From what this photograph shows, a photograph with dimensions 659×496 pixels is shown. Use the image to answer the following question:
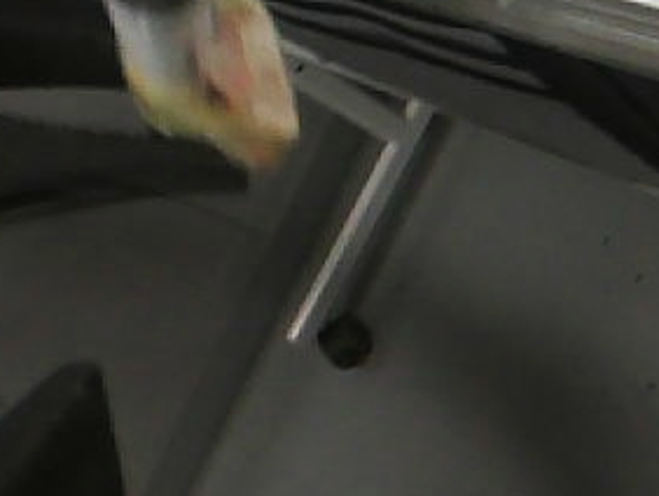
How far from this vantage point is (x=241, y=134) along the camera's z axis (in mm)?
195

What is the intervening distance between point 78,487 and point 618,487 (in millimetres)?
1119

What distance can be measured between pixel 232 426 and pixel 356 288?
24.7 cm

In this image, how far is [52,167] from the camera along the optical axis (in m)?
0.21

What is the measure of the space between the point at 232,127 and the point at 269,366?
1.34 m

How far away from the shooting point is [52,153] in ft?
0.70

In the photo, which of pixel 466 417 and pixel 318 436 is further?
pixel 318 436

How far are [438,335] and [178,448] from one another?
0.38 meters

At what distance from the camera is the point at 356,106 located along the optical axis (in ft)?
4.34

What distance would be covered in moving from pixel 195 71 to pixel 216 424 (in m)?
1.38

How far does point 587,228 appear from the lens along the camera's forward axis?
1.27 meters

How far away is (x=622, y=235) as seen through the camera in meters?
1.24

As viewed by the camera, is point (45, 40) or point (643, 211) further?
point (643, 211)

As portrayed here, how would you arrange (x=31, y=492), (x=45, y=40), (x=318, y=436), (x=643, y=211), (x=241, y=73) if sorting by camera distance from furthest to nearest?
(x=318, y=436) → (x=643, y=211) → (x=45, y=40) → (x=241, y=73) → (x=31, y=492)

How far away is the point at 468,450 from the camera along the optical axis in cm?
128.8

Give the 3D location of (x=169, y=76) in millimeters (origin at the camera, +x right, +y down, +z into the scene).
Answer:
(-25, -26, 176)

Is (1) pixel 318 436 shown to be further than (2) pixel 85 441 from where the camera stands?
Yes

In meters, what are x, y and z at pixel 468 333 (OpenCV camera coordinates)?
(0.161, 0.099, 1.334)

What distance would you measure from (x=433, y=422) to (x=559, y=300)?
8.09 inches

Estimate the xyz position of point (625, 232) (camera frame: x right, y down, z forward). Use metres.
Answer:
(0.323, -0.016, 1.234)

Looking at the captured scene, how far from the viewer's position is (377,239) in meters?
1.46

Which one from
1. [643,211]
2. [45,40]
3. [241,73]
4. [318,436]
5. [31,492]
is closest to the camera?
[31,492]

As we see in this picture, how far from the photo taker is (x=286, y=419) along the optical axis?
147.5 cm
